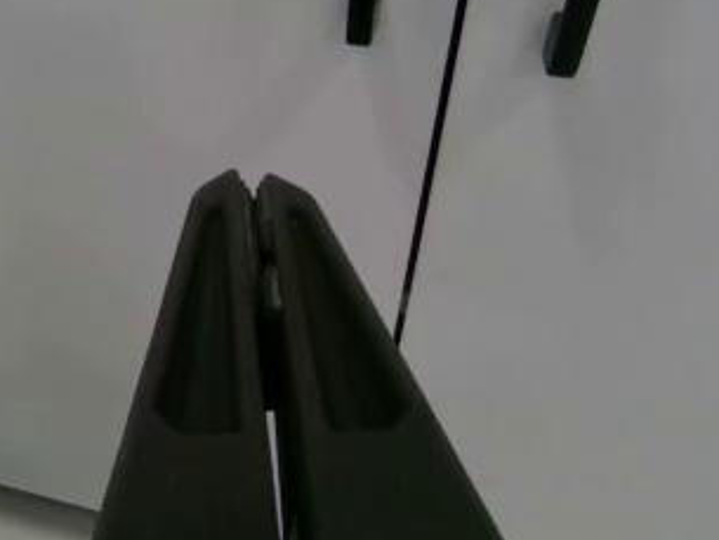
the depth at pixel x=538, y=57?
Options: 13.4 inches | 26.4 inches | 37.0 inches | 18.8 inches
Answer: 13.4 inches
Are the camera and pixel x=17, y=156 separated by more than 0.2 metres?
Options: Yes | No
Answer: Yes
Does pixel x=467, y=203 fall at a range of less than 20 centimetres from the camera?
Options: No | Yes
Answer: No
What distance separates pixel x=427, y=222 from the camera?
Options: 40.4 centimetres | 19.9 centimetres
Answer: 40.4 centimetres
